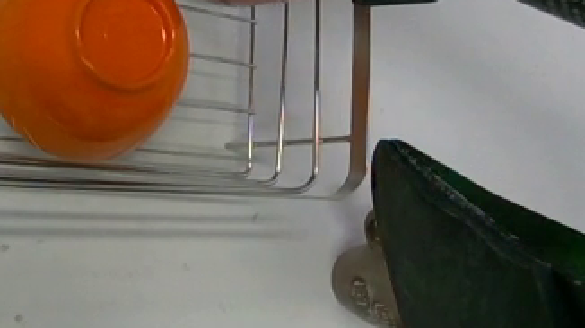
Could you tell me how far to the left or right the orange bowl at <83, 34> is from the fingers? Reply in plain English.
The side offset from the fingertips to the orange bowl at <83, 34> works out to 0.051 m to the left.
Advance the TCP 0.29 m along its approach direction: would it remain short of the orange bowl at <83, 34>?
no
